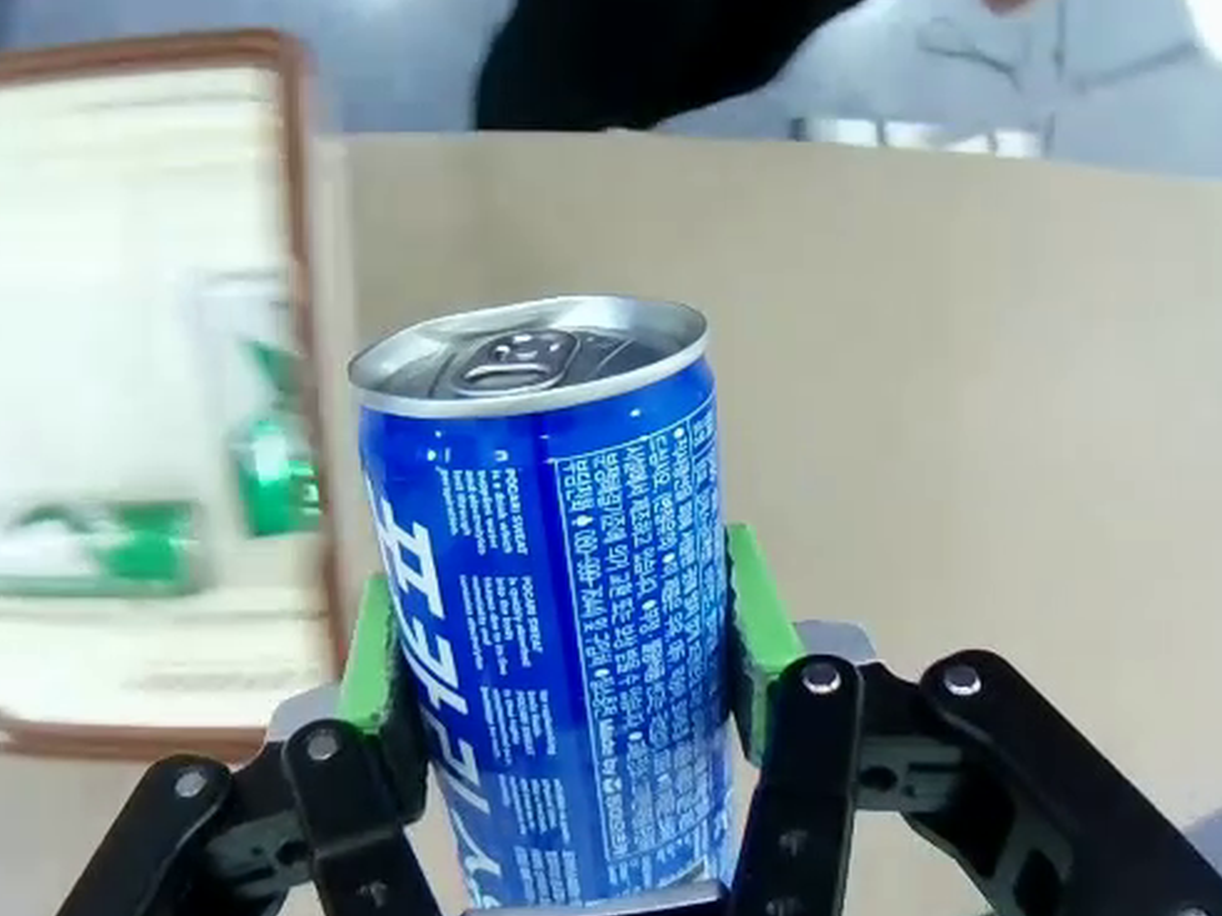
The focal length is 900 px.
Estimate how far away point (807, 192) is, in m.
0.521
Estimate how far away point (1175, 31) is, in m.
1.583
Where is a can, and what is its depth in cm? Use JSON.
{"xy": [536, 439], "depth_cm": 10.0}
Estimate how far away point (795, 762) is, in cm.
8.7
